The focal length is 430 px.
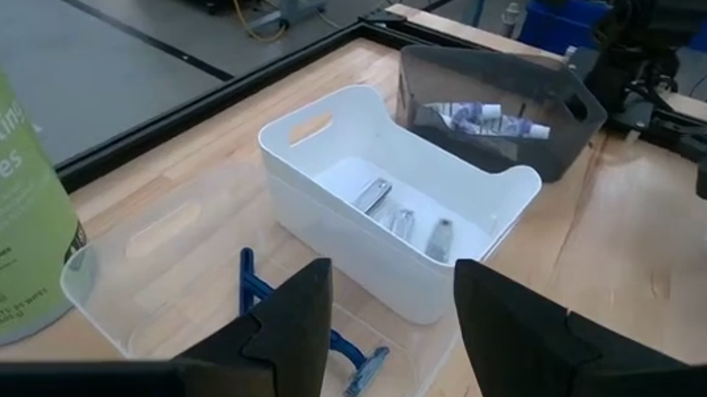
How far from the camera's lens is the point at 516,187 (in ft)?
1.103

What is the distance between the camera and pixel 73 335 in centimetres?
28.1

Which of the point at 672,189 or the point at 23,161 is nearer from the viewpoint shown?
the point at 23,161

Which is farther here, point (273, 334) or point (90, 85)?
point (90, 85)

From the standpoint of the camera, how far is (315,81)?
562 mm

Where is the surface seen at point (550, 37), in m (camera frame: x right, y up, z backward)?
(0.980, 0.799, -2.117)

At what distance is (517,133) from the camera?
478 mm

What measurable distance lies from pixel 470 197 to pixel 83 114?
6.664 ft

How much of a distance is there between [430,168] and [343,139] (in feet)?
0.293

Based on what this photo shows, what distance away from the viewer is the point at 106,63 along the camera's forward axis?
7.318 ft

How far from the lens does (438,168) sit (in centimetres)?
38.8

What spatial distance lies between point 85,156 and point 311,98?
255 millimetres

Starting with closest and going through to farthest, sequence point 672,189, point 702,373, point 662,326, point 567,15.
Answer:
point 702,373 → point 662,326 → point 672,189 → point 567,15

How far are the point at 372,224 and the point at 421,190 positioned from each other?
0.150 meters

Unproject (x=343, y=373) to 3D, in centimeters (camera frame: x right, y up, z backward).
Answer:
(-0.7, -11.6, -28.0)

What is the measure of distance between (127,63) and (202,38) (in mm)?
475

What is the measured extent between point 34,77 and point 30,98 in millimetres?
205

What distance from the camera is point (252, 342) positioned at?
0.065 metres

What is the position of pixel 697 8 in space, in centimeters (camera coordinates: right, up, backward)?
(36.0, 19.9, -44.4)

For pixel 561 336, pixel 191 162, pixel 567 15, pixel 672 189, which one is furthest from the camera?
pixel 567 15

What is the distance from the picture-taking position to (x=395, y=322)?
0.312 metres

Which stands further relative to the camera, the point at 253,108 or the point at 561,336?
the point at 253,108

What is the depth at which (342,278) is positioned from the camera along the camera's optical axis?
0.336 m
